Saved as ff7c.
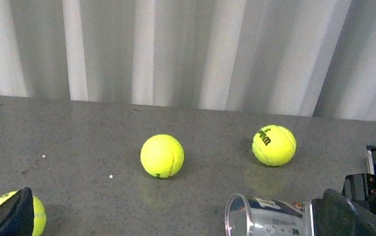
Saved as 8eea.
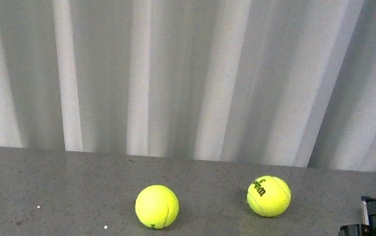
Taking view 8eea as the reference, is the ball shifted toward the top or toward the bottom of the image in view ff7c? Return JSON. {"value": "toward the top"}
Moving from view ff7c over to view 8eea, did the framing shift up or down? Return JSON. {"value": "up"}
